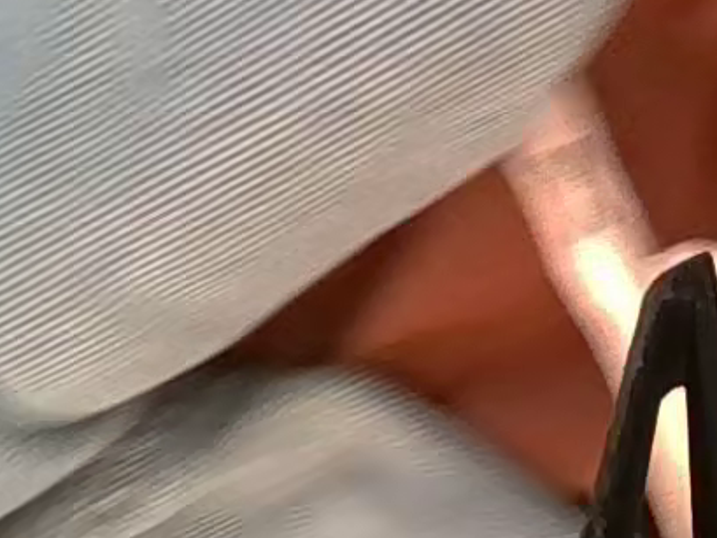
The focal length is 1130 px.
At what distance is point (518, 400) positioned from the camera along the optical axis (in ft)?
0.662

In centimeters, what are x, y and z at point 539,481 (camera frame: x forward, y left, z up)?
(20.2, -3.2, -3.8)

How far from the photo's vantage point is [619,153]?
0.178 m

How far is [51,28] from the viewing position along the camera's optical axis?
0.590 ft

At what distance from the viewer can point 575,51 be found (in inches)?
6.46

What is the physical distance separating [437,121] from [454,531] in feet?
0.258

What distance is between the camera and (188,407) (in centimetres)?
21.5

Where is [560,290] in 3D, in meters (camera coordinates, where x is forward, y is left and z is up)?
(0.191, -0.034, -0.004)

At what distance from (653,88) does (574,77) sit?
0.042ft

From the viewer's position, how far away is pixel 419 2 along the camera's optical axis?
0.515 feet

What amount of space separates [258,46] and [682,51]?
6.3 centimetres

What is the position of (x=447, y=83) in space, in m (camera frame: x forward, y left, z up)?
(0.163, -0.013, 0.026)

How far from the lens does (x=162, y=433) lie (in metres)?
0.215

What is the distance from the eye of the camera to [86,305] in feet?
0.604

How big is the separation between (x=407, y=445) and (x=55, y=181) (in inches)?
2.87

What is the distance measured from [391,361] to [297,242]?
1.52 inches

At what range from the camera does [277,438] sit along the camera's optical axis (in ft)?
0.699

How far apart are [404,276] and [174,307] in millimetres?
39
